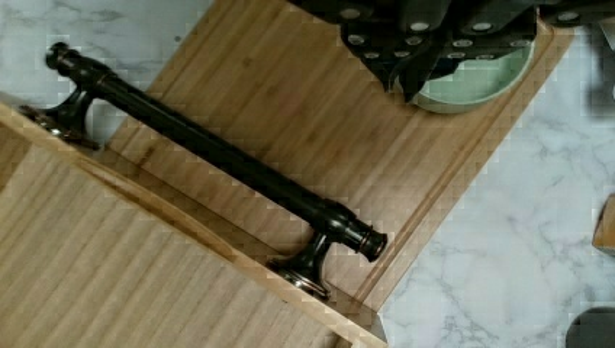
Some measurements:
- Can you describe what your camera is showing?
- A black gripper reaches in above a pale green bowl on a wooden board, with a dark metal bar handle attached to a wooden piece in front and a marbled white and grey surface below.
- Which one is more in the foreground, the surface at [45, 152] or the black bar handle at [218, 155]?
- the black bar handle at [218, 155]
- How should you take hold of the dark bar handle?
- Grip around the middle of the bar.
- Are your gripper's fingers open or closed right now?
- The fingers look closed, with their tips together.
